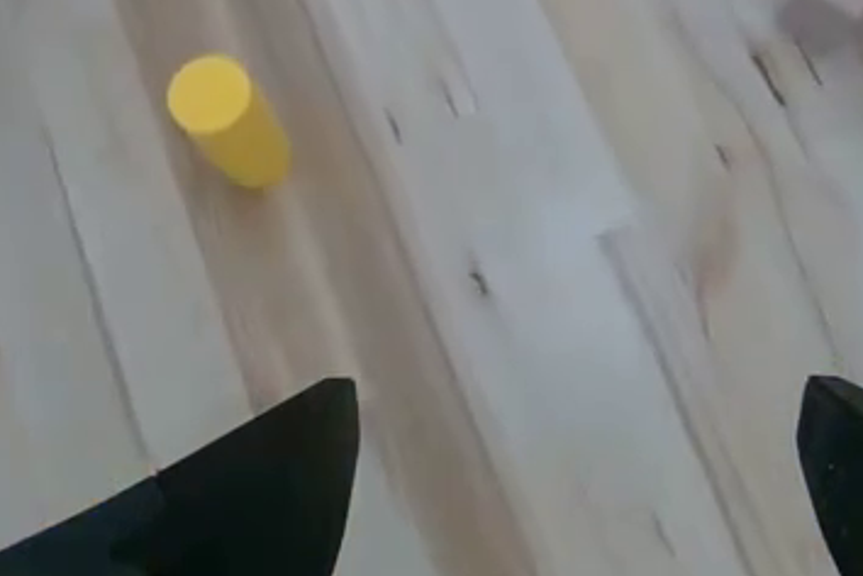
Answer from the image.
Input: Do we move right or left to line up with the yellow block at (218, 106)?
(A) left (B) right
Output: (A) left
Input: Looking at this photo, what's the depth of the yellow block at (218, 106)?
(A) 5.2 inches (B) 10.8 inches
Output: (B) 10.8 inches
